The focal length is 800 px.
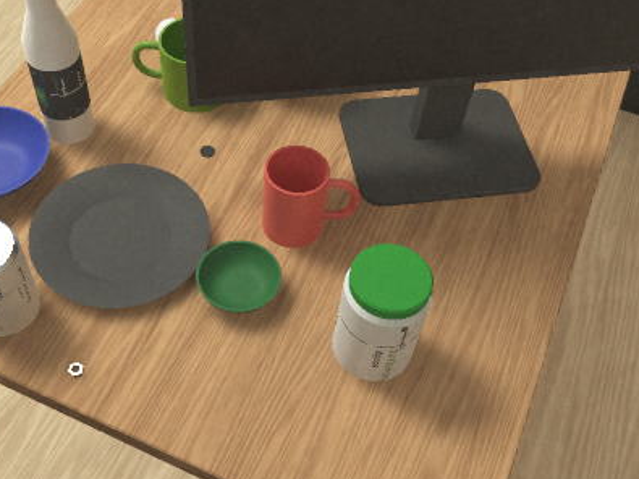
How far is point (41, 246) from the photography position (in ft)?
2.786

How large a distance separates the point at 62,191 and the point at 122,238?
0.093 m

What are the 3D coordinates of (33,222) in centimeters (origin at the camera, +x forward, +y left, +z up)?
(86.4, 31.5, 1.9)

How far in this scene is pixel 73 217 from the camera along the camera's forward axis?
885 millimetres

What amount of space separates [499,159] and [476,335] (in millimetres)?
246

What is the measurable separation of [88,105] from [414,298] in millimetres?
475

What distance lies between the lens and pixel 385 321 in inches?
28.00

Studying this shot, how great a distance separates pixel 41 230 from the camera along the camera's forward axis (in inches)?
33.92

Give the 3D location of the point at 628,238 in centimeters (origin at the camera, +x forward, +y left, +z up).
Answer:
(210.5, -78.7, 0.1)

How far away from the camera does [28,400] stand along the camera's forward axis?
66.70 inches

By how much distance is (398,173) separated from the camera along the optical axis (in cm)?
95.8

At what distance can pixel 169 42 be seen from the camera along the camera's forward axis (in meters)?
0.997

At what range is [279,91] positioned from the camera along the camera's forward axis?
0.870 m

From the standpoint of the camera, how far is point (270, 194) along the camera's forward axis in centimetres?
83.8

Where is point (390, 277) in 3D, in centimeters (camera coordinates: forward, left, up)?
(71.9, -6.3, -3.4)
